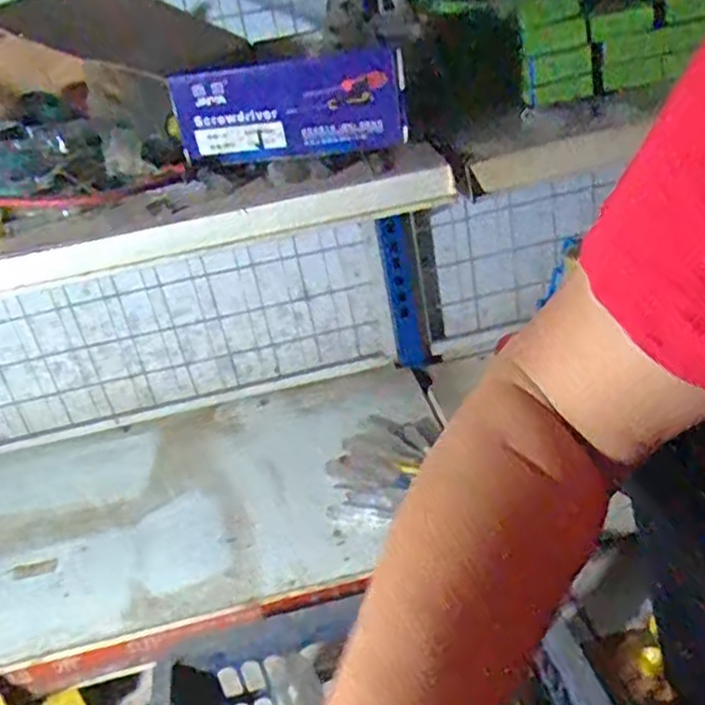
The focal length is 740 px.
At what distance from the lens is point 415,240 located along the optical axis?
40.84 inches

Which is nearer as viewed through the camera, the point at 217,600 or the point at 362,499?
the point at 217,600

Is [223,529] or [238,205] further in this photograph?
[223,529]

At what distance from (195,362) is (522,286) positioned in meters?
0.486

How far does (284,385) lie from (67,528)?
353mm

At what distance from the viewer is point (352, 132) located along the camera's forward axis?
56.3cm

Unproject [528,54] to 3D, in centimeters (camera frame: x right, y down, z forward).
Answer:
(15.7, -26.6, 65.8)

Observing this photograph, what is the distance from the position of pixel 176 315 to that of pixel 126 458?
0.203 metres

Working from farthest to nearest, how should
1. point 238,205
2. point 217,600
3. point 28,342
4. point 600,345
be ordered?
point 28,342 → point 217,600 → point 238,205 → point 600,345

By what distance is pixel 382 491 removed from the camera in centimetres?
80.4

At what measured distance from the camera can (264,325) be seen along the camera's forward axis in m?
1.065

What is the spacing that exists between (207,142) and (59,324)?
1.632 ft

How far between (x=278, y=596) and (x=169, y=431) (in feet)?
1.242

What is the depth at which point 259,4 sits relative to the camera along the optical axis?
0.890 metres

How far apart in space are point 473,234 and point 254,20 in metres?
0.407

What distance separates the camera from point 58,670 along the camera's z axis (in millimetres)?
687

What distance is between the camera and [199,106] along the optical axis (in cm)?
57.7

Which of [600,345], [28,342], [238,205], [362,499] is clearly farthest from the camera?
[28,342]

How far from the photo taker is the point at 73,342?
1.007 metres

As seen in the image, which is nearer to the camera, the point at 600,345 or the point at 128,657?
the point at 600,345

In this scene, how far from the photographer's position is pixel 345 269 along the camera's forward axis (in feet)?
3.442

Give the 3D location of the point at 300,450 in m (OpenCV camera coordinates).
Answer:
(-0.064, 0.121, 0.911)

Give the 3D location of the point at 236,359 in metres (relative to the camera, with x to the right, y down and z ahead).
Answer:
(-0.168, 0.010, 1.073)
